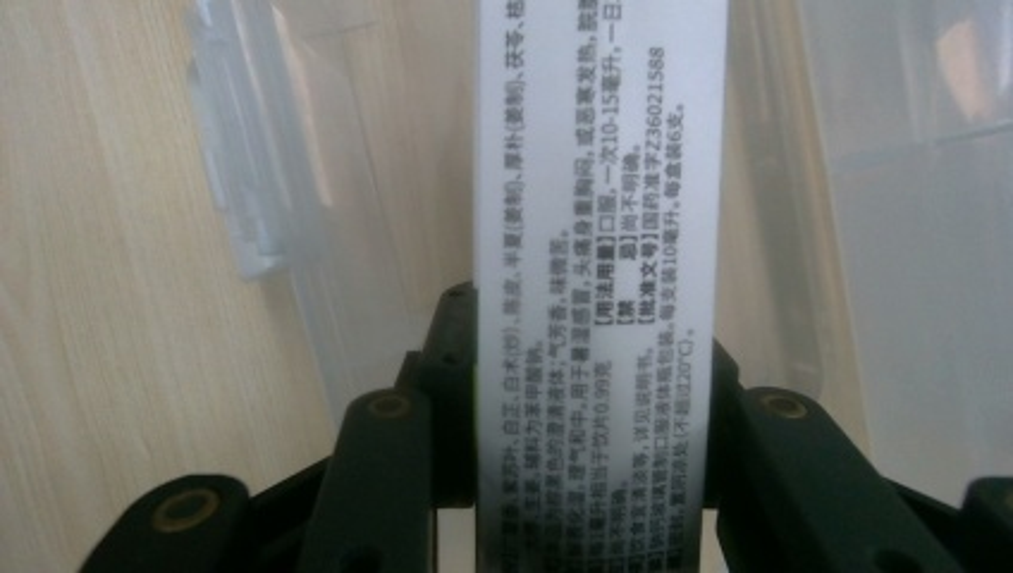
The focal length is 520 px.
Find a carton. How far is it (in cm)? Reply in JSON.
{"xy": [598, 239], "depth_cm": 6.7}
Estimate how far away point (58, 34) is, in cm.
20.1
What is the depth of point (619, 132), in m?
0.066
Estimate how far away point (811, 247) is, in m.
0.232
